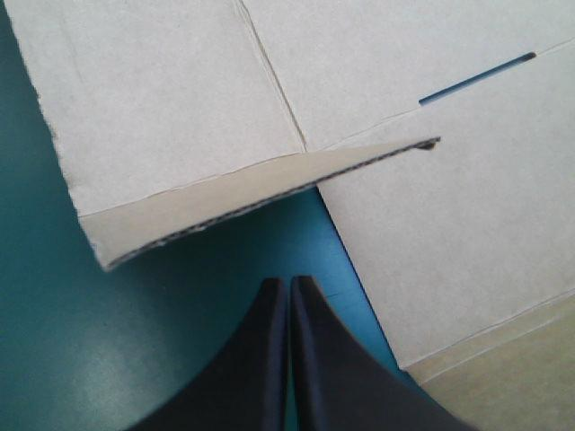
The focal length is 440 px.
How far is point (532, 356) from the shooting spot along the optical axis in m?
0.188

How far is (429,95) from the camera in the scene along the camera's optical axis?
0.691 feet

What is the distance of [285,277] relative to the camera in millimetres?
196

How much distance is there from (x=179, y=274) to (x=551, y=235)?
16.5cm

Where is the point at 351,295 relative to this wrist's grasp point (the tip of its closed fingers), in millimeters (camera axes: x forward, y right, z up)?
(74, 28, -13)

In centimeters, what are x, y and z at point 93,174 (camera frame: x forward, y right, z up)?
(20.7, -8.8, 0.9)

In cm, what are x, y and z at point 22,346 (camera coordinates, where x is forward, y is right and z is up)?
(19.5, -11.3, -6.6)

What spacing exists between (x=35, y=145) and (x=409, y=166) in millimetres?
175

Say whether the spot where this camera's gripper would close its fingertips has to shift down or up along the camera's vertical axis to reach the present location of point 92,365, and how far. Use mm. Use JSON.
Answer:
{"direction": "down", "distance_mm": 43}

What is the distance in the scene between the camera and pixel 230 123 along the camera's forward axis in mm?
210

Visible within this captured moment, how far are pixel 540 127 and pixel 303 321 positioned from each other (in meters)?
0.171

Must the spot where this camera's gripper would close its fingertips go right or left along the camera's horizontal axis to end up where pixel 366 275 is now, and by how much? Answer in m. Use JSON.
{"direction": "right", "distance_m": 0.035}

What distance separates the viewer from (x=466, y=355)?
18.9 centimetres

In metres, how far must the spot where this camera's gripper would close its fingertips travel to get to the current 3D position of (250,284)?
0.079

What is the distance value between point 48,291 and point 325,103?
0.151 meters

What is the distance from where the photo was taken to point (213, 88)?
214mm

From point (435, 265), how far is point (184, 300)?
0.365 ft

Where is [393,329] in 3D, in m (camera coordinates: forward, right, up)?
(0.191, 0.047, -0.059)

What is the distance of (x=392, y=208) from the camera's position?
0.201m

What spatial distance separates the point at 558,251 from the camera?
19.6cm

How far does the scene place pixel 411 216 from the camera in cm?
20.0

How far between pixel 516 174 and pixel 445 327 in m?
0.076
